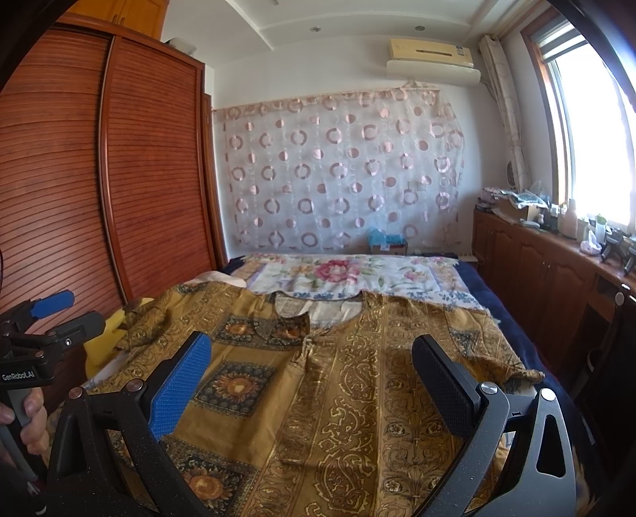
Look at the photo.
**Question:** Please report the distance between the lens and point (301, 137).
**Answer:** ~6.3 ft

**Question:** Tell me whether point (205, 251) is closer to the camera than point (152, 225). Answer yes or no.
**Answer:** no

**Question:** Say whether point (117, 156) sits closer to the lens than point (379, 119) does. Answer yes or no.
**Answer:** yes

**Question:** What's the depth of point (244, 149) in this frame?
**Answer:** ~6.7 ft

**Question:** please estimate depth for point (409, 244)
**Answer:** ~6.7 ft

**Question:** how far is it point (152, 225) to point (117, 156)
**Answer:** ~1.2 ft

